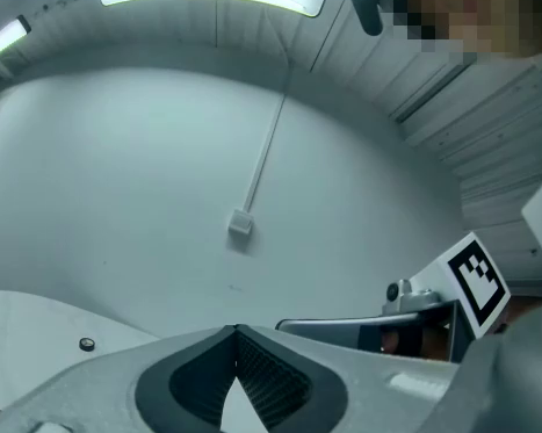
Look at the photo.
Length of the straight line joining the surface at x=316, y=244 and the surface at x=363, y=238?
~30.4 cm.
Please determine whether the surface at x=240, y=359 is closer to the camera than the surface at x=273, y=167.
Yes.
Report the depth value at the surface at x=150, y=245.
~61.6 cm.
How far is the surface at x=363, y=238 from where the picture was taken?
~91.6 cm.
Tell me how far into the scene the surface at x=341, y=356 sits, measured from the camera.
~6.2 cm.
